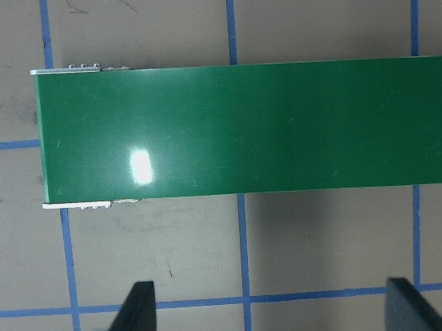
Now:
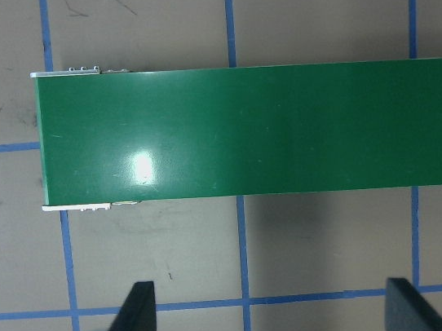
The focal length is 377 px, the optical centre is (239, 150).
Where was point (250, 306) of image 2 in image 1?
[251, 304]
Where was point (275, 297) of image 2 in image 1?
[275, 296]
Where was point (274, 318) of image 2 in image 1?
[274, 316]
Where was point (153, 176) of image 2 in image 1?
[154, 174]
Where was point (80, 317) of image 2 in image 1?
[80, 315]
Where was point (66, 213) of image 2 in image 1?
[66, 211]
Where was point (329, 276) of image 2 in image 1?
[330, 275]
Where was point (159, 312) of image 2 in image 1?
[160, 310]
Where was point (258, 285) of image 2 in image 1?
[259, 283]
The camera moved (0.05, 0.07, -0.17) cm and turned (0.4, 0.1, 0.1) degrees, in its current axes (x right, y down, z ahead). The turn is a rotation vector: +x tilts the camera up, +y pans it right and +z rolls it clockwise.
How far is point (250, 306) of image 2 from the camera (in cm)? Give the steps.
In image 1: (251, 304)
Lens distortion: small
Without the rotation = (251, 304) rotated by (-0.4, -0.1, -0.1) degrees = (251, 307)
Parallax in x = 251 - 250 = 1 px, too small to triangulate
Depth by eye ≈ 53.0 cm
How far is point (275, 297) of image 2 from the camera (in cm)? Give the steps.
In image 1: (275, 296)
Lens distortion: small
Without the rotation = (275, 296) rotated by (-0.4, -0.1, -0.1) degrees = (275, 299)
Parallax in y = 299 - 297 = 2 px, too small to triangulate
Depth by eye ≈ 53.0 cm
